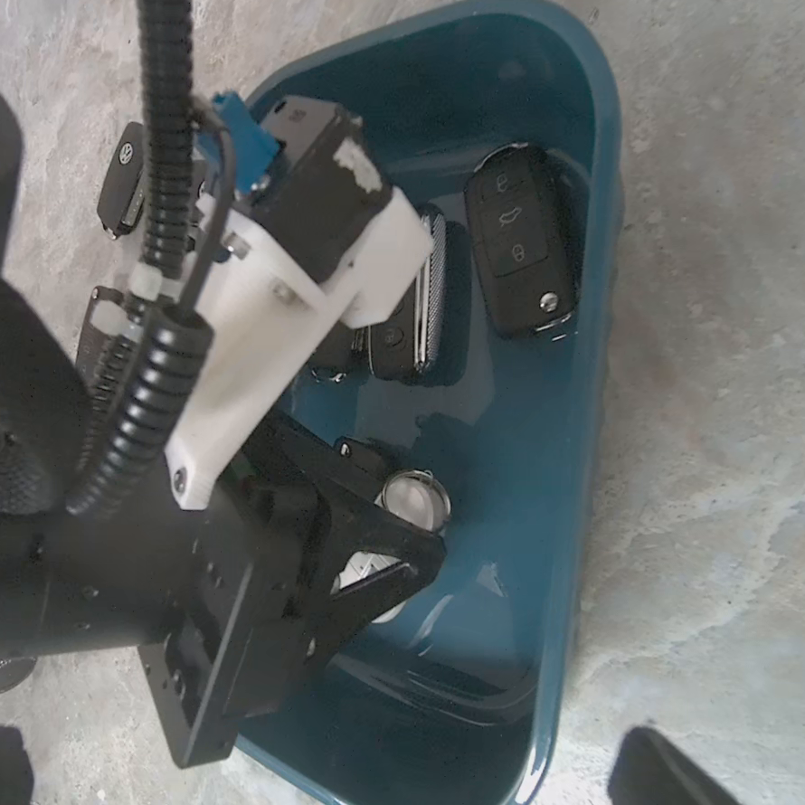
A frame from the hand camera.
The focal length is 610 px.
**Seen from the reverse side of a transparent slide of this photo, which side of the black car key @ (516,246) is the black flip key @ (118,197) on: left or right?**
right

**Reading the picture like a line of English text, which of the black flip key @ (118,197) or the black car key @ (516,246) would you reach last?**
the black car key

